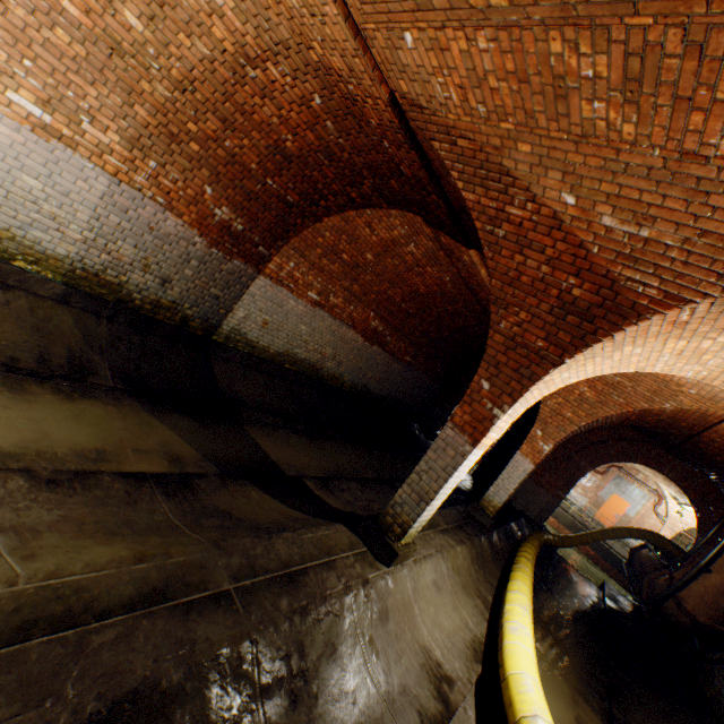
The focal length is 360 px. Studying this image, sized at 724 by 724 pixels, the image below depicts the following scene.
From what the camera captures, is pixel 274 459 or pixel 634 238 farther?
pixel 274 459

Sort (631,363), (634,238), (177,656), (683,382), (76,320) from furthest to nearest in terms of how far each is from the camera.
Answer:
(683,382) > (76,320) > (631,363) > (634,238) > (177,656)

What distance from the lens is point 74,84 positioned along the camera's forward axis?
4.11 metres

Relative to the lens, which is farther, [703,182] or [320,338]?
[320,338]

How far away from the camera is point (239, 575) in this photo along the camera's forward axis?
2.96 meters

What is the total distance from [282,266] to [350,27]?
4.34m

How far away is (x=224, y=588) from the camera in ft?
9.09

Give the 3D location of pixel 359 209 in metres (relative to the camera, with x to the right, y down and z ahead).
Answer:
(-0.05, -2.80, 6.66)

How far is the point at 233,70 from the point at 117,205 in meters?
2.36

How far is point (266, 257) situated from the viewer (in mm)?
6820

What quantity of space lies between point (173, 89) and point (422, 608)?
7.17 metres

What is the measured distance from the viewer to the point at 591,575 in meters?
20.9

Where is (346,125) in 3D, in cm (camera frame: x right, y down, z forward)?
(-21, -321, 491)

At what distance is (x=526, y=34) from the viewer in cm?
233

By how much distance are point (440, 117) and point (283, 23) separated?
6.43 ft

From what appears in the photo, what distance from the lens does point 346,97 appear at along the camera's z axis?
4246 millimetres

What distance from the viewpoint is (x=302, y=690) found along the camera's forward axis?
2695mm

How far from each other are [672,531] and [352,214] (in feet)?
86.3

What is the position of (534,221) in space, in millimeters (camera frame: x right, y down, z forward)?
(1721, -1405, 3611)

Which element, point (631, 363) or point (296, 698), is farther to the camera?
point (631, 363)

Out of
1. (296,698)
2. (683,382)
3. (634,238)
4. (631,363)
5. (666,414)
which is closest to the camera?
(296,698)

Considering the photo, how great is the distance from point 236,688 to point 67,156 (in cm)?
580

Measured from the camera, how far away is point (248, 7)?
3.75m
